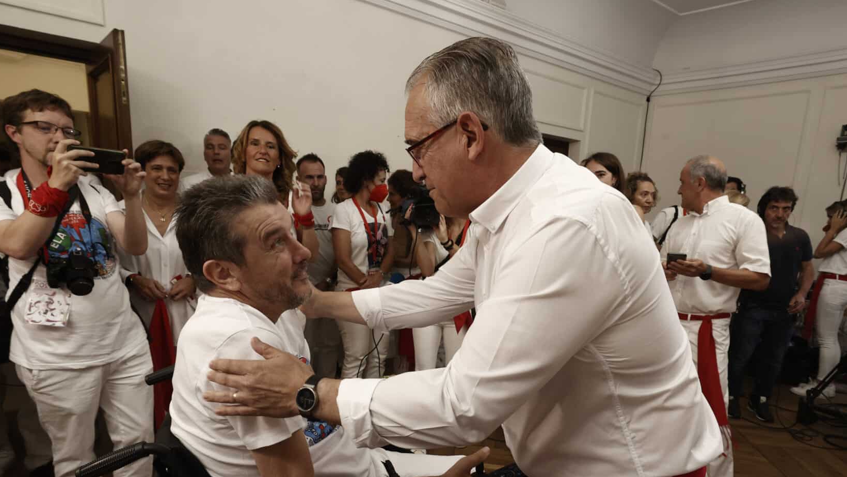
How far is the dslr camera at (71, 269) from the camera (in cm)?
168.0
